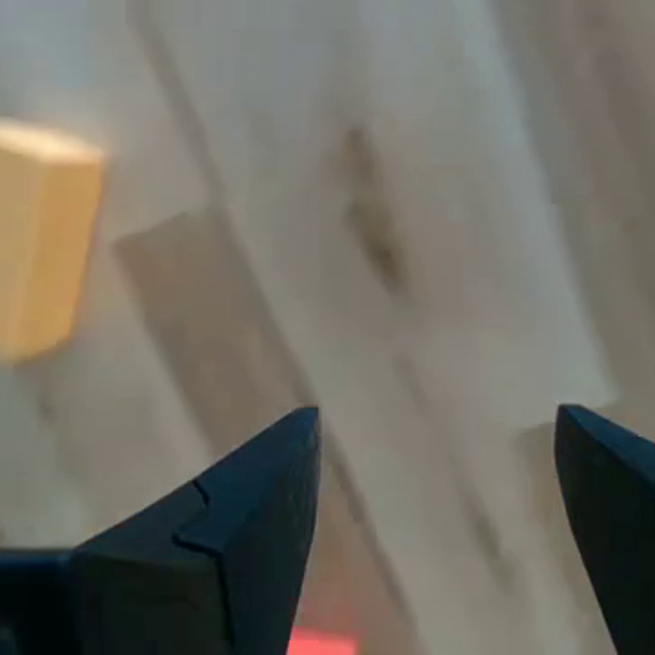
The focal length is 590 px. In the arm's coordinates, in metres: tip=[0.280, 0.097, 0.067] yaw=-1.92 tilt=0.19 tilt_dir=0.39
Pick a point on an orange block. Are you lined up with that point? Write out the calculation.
Orange block: at (10, 231)
Going straight down, the gripper lands at: (454, 338)
Offset right in the picture ≈ -0.114 m
Offset up in the picture ≈ 0.033 m
Picture right, in the arm's axes = (cos(yaw), sin(yaw)) = (cos(-1.92), sin(-1.92)) = (-0.342, -0.940)
Picture up, in the arm's axes = (-sin(yaw), cos(yaw)) = (0.940, -0.342)
Move = offset right × picture right + offset up × picture up = -0.114 × (-0.342, -0.940) + 0.033 × (0.940, -0.342) = (0.070, 0.096) m
New position = tip + move = (0.280, 0.097) + (0.070, 0.096) = (0.350, 0.193) m
Length of the move = √(0.070² + 0.096²) = 0.119 m
Lined up (within 0.02 m)? 0.119 ≥ 0.02, so no
